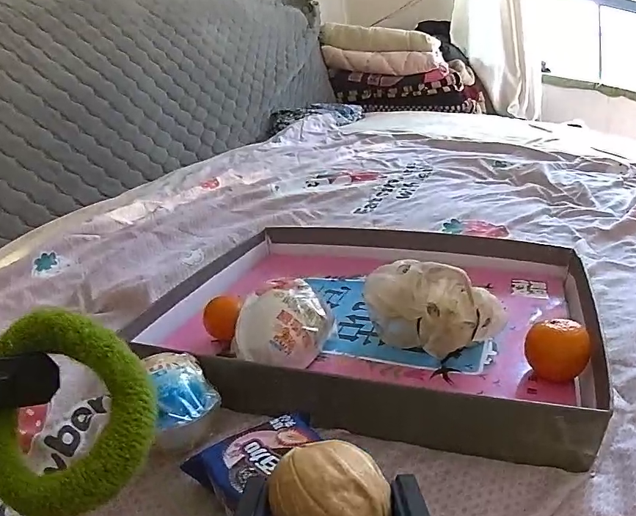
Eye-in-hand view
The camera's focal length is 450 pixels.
1. distance camera the spot at (472, 208)
Give it in mm.
The z-distance from the camera to the spot at (472, 208) is 553 mm.
2. distance camera the spot at (510, 115)
Give it in mm.
The z-distance from the camera to the spot at (510, 115) is 2359 mm.
3. distance camera the spot at (6, 421)
Give it in mm.
The z-distance from the camera to the spot at (6, 421) is 126 mm.
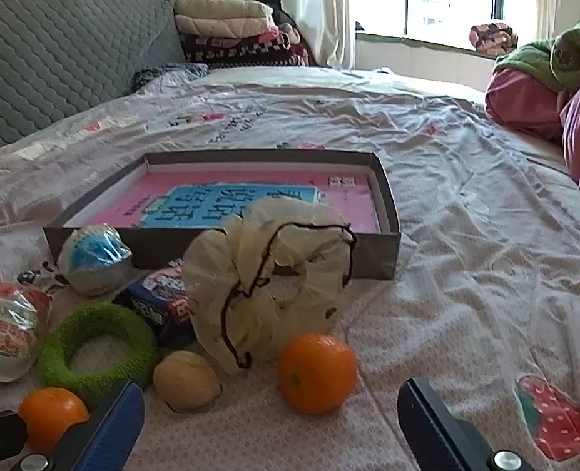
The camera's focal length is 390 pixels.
4. distance camera the spot at (146, 348)
Give it in mm.
The z-distance from the camera to the spot at (146, 348) is 197 mm.
5. distance camera the spot at (274, 19)
Give it in mm.
The z-distance from the camera to the spot at (274, 19) is 2076 mm.
6. distance camera the spot at (138, 293)
Give it in mm.
The z-distance from the camera to the spot at (138, 293) is 221 mm.
